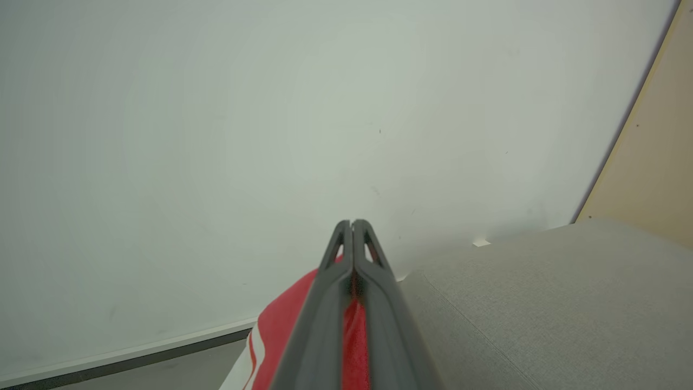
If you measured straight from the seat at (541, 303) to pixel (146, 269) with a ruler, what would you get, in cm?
Roughly 82.9 centimeters.

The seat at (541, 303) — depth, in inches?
Maybe 20.2 inches.

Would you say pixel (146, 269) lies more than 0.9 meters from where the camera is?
no

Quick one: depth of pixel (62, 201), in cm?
It's roughly 44.7 centimeters from the lens.

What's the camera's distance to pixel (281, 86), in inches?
21.0 inches or so.

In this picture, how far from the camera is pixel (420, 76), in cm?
It's roughly 66.0 centimeters from the lens.

